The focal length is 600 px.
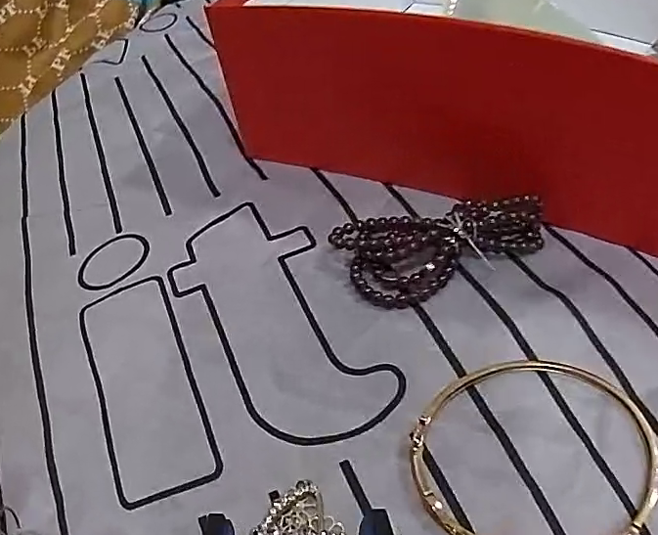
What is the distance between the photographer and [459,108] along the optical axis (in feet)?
0.576

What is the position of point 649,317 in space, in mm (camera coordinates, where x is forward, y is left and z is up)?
(156, -91, -11)

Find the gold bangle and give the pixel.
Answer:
(538, 467)

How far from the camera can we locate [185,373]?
164 mm

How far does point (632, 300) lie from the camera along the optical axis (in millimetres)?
161

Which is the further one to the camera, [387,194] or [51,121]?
[51,121]

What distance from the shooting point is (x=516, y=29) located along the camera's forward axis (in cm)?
15.0

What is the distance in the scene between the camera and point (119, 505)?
137 mm

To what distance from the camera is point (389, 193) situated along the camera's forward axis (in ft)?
0.683

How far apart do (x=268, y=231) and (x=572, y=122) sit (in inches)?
4.01

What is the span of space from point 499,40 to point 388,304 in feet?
0.265

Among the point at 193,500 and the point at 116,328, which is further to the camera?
the point at 116,328

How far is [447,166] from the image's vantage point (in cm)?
19.4

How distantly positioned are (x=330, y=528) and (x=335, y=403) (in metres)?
0.034

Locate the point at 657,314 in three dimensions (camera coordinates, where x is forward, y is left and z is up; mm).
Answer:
(156, -94, -10)

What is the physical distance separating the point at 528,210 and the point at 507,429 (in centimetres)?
7.3

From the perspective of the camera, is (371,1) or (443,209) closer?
(443,209)

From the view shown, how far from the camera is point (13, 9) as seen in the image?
1.251 feet
